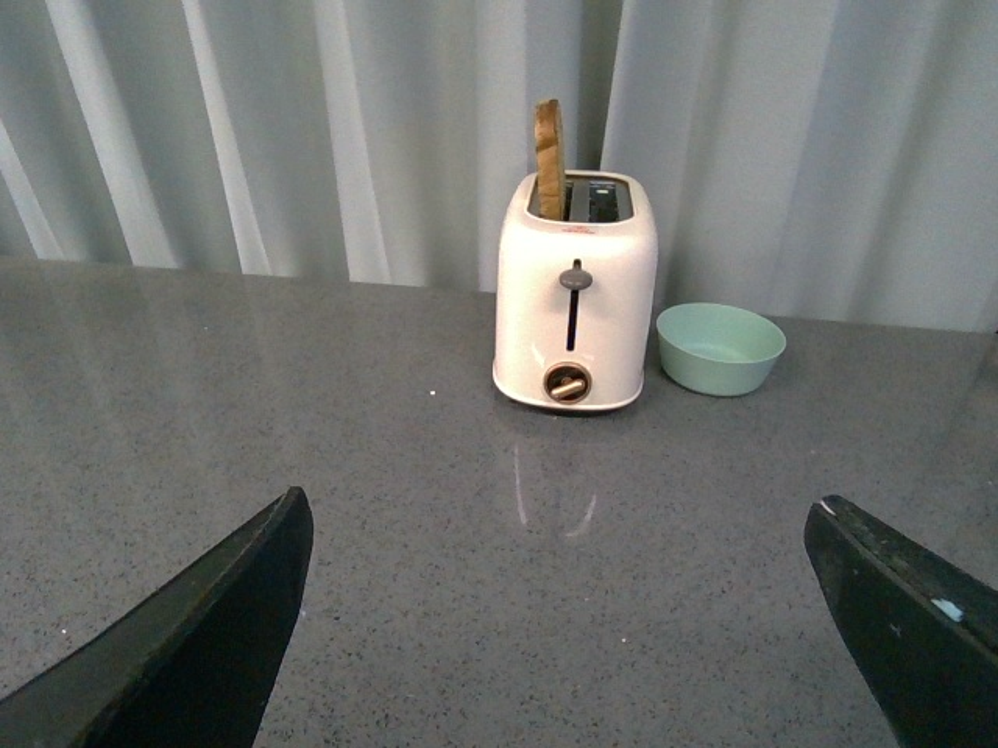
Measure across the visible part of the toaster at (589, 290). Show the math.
Physical size ≈ 12.1 cm
Edge pixels: (498, 284), (652, 295)
Apparent size = √((652 - 498)² + (295 - 284)²) = 154 px
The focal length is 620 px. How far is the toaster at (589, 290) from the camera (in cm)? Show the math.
Distance = focal length · physical size / apparent size = 620 · 12.1 / 154 = 48.7 cm
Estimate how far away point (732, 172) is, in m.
0.657
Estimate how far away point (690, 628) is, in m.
0.362
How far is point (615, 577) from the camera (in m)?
0.395
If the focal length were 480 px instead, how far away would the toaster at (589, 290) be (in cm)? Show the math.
Distance = focal length · physical size / apparent size = 480 · 12.1 / 154 = 37.7 cm
